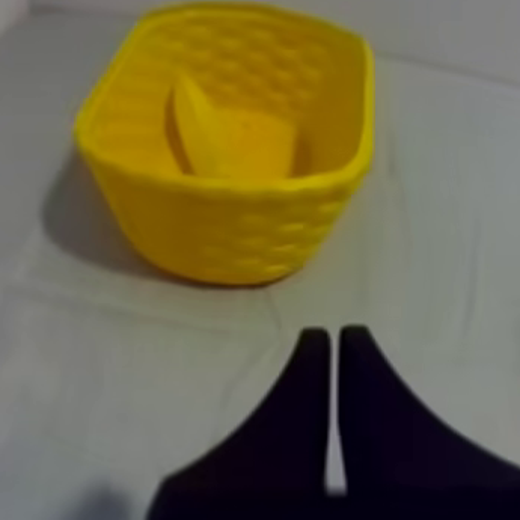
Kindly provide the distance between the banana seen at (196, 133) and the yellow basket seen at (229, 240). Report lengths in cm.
About 18.1 centimetres.
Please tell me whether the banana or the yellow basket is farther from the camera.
The banana.
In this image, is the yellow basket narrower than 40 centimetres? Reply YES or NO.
YES.
